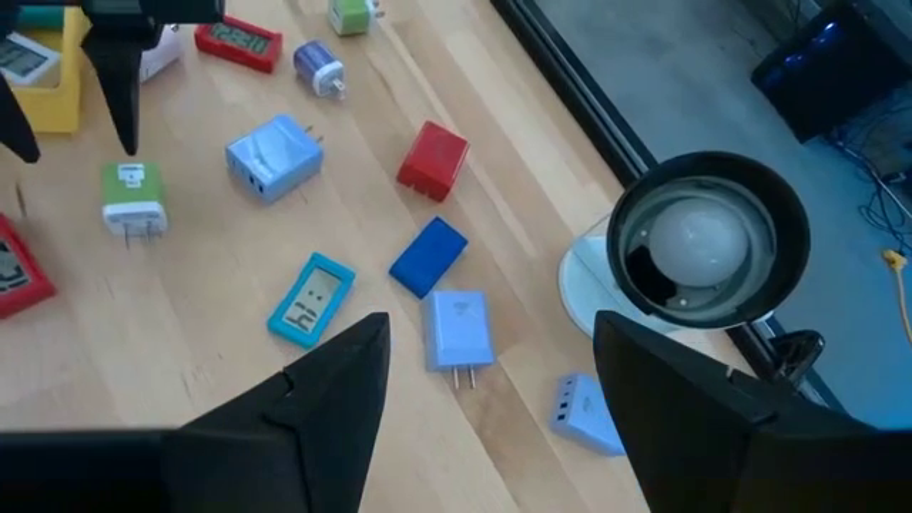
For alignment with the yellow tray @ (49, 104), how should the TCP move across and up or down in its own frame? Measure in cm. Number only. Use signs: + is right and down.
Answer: (-26.5, -4.2)
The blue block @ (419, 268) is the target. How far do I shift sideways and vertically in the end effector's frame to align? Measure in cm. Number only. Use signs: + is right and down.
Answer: (-3.7, 8.1)
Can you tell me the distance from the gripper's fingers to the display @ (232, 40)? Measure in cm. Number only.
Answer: 39.4
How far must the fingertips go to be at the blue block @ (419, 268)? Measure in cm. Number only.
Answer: 25.3
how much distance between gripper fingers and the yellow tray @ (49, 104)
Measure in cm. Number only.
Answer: 33.9
